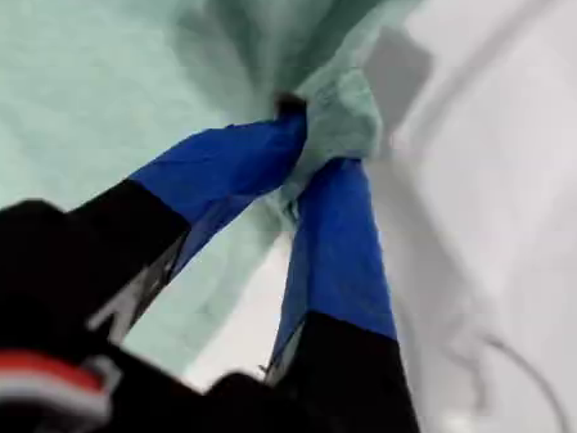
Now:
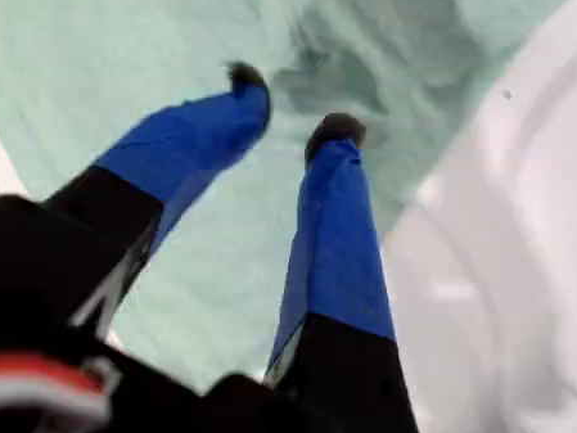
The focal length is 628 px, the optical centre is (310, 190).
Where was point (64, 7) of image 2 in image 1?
out of view
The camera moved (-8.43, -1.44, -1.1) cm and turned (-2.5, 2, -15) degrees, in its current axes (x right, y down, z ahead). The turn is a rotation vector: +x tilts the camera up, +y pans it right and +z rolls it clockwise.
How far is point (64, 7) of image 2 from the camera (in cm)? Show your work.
In image 1: out of view, so can't triangulate
Depth by eye ≈ 35.1 cm
